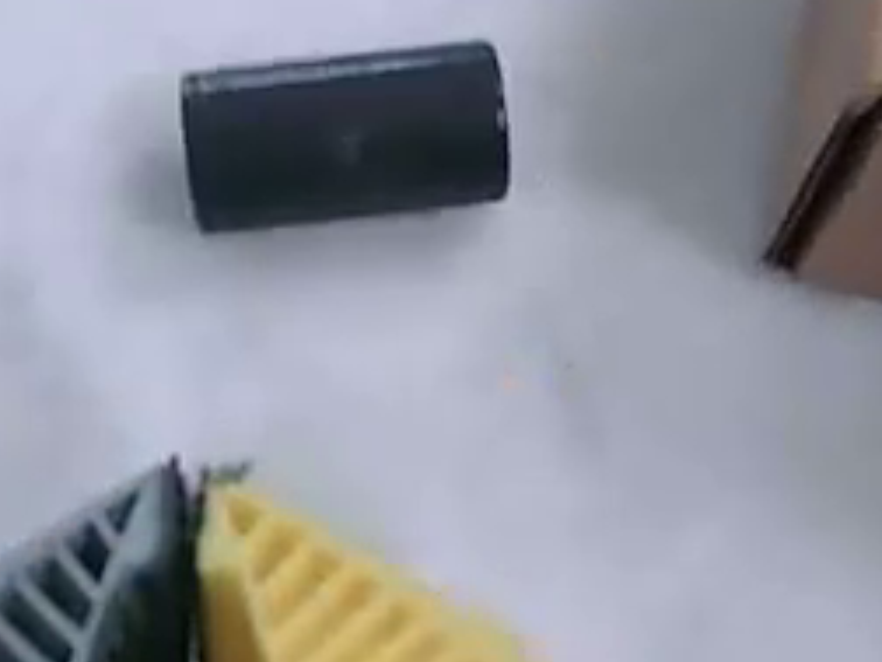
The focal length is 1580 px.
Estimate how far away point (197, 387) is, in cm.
17.9
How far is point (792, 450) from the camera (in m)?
0.17
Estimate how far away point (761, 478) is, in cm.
17.1
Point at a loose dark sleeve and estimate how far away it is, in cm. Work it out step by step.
Location: (344, 134)
Edge pixels: (187, 154), (504, 121)
Span in pixels = √((504 − 187)² + (154 − 121)²) = 319 px
True span ≈ 3.5 cm
Distance from the camera = focal length × true span ÷ span in pixels = 1580 × 3.5 ÷ 319 = 17.3 cm
